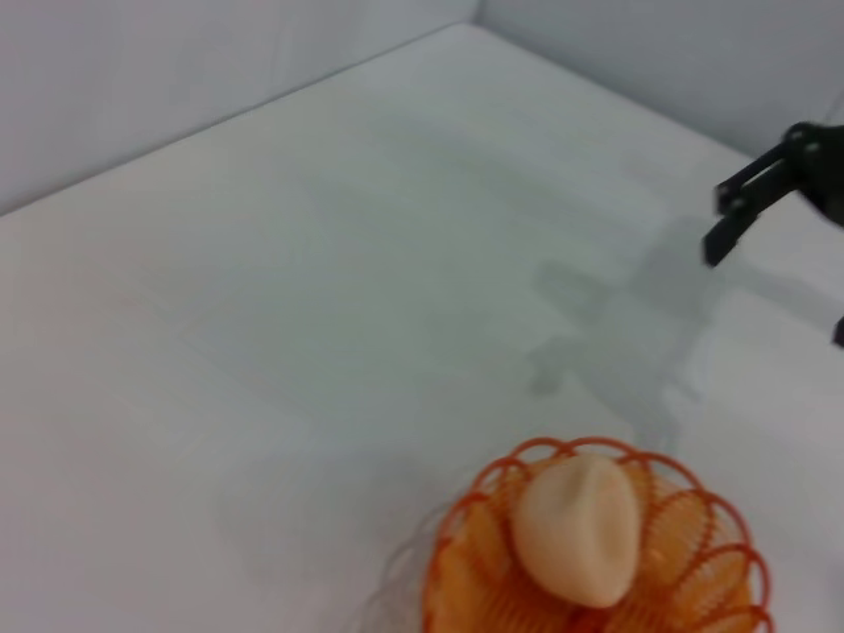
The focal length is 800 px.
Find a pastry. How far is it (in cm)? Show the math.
Location: (578, 526)
Endpoints: (512, 530), (640, 530)
Apparent span = 640 - 512 = 128 px
Actual span ≈ 5.2 cm
Distance = focal length * actual span / apparent span = 800 * 5.2 / 128 = 32.5 cm
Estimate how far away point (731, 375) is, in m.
0.540
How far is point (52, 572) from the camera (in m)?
0.314
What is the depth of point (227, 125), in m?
0.593
